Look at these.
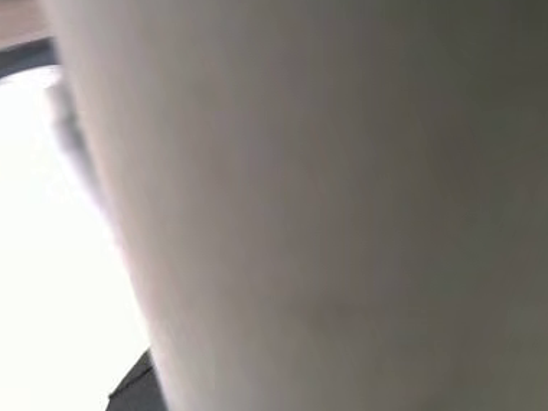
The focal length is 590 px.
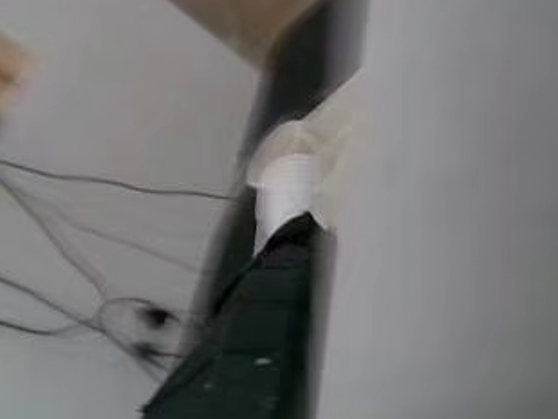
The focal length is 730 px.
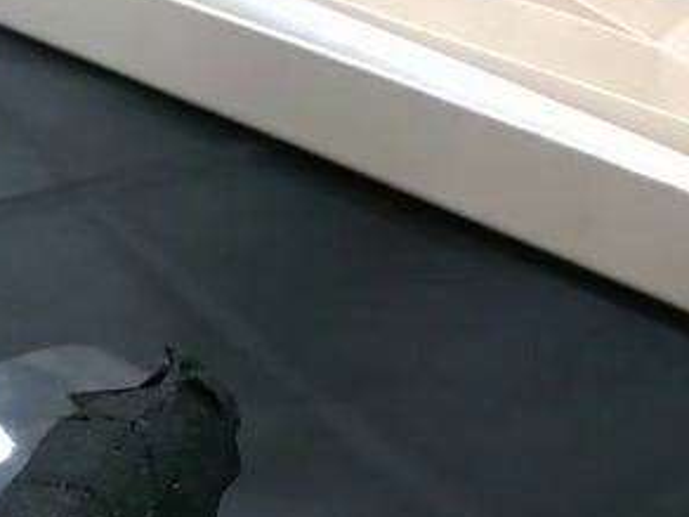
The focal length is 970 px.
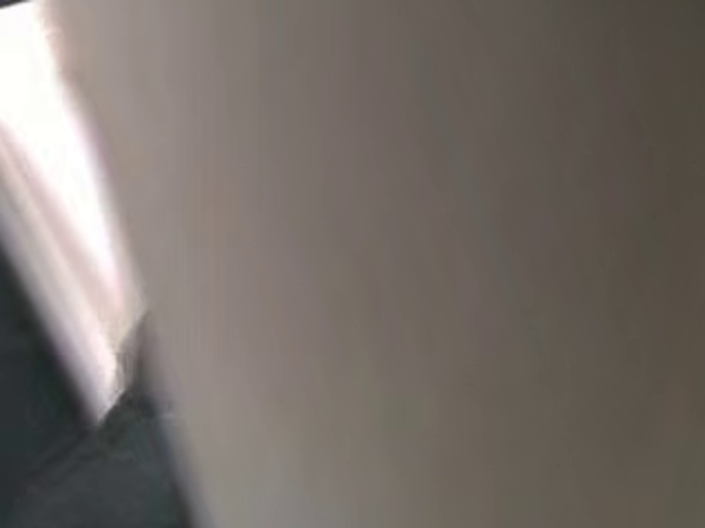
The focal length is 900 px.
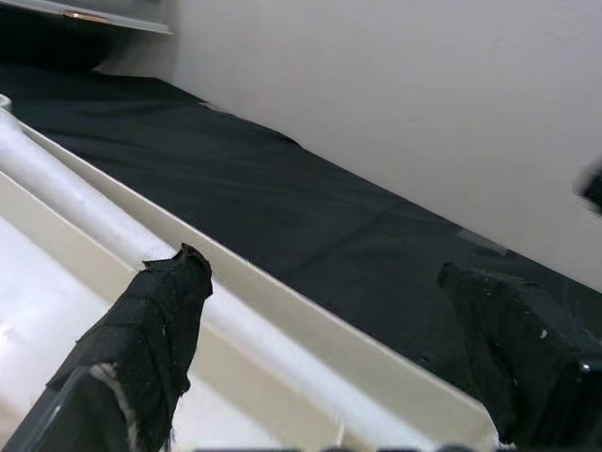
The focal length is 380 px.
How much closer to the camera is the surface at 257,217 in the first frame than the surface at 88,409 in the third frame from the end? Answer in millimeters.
38

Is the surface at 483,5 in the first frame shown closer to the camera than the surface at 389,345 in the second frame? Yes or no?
yes

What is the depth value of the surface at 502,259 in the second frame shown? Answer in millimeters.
50

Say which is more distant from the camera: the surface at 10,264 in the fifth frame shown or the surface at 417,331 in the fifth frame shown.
surface at 417,331 in the fifth frame shown

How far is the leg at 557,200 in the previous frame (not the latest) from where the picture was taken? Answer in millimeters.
43

